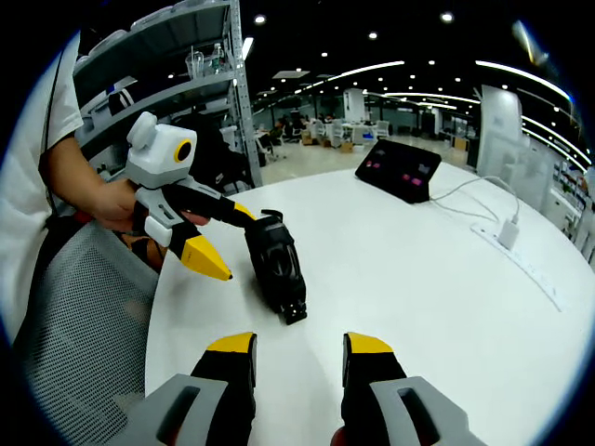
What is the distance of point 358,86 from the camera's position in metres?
4.368

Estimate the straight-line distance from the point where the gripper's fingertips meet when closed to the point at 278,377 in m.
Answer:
0.068

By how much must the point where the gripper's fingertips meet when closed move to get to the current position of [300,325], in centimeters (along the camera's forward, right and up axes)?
(6.2, -0.3, -3.1)

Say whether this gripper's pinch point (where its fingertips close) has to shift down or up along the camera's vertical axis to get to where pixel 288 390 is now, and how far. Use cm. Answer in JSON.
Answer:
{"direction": "down", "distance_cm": 6.9}

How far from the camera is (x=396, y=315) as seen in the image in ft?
0.578

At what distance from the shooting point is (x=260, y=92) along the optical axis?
4.760m

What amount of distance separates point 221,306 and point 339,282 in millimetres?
149

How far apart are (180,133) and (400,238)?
31.8cm

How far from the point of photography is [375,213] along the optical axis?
0.352 m

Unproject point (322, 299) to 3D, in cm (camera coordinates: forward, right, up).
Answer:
(21.1, 2.5, -7.2)

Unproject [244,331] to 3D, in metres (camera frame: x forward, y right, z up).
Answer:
(0.189, -0.060, -0.103)

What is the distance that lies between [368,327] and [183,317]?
0.220 metres

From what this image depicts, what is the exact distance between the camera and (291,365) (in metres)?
0.149

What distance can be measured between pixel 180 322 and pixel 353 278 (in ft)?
0.738

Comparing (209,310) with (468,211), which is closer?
(209,310)

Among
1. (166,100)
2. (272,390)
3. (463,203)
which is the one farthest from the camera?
(166,100)

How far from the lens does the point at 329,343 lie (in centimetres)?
16.5

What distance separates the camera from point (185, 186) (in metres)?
0.201

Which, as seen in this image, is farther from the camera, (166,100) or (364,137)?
(364,137)

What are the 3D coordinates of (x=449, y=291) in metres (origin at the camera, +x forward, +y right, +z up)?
(0.184, 0.183, -0.068)

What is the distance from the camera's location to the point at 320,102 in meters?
4.993

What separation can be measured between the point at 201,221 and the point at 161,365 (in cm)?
19.0

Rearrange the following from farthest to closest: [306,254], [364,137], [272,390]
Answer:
1. [364,137]
2. [306,254]
3. [272,390]

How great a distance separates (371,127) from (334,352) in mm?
4702

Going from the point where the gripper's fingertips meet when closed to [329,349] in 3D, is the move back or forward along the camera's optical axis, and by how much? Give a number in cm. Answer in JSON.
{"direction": "forward", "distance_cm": 3.4}

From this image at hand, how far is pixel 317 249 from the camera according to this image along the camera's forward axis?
29.0cm
